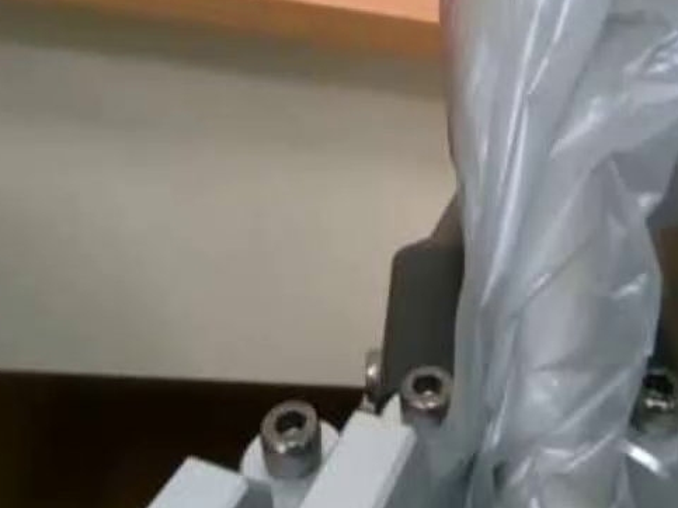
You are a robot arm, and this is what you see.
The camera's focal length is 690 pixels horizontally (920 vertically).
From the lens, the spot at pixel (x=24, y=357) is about 345 millimeters away.
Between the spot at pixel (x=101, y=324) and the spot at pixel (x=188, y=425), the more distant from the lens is the spot at pixel (x=188, y=425).
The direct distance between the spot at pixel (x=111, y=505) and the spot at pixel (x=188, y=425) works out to 87 millimeters.
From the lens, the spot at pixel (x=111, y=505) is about 576 millimeters away.
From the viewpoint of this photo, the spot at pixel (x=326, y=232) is 328 millimeters away.
